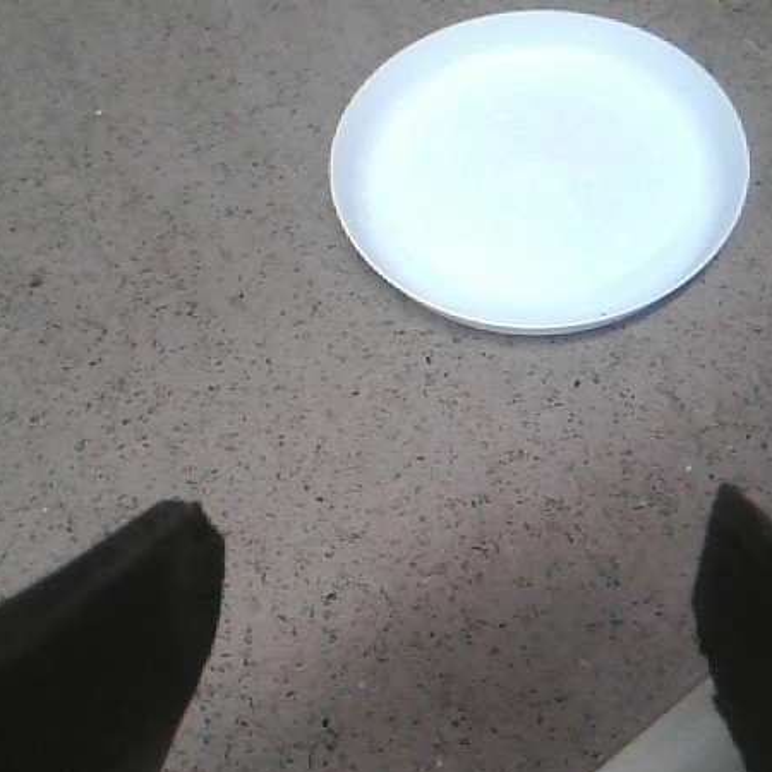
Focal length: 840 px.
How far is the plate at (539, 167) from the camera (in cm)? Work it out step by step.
Real size: about 18.2 cm
Edges: (330, 172), (747, 172)
Size in pixels = 747 - 330 = 417 px
Depth = focal length * real size / size in pixels = 840 * 18.2 / 417 = 36.7 cm
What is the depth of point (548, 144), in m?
0.40
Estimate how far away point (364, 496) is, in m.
0.32
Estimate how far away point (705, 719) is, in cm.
27.2
